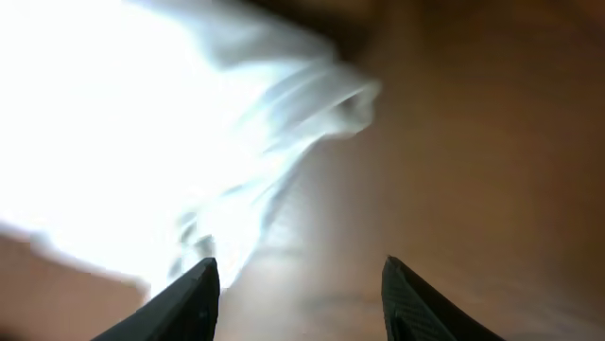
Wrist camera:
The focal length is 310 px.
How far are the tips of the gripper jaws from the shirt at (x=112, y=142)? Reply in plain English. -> Around 7.0 in to the shirt.
